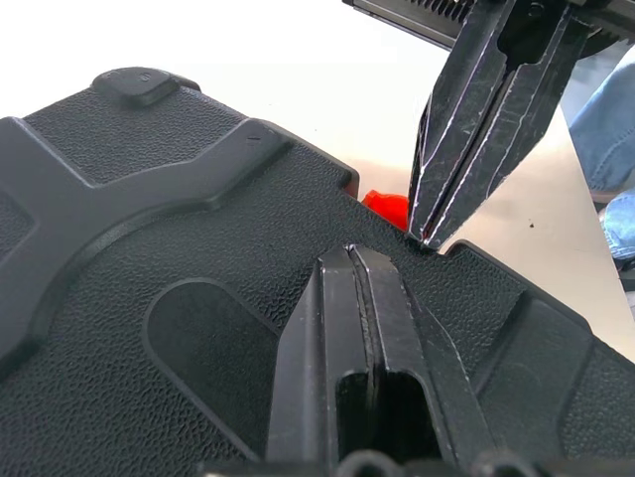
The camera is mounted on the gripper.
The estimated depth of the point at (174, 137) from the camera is 12.6 cm.
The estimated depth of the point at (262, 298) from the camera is 9.3 cm.
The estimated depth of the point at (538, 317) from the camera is 10.0 cm.
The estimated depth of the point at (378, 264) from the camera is 8.1 cm.
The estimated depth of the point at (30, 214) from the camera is 10.3 cm.
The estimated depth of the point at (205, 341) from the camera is 8.5 cm.
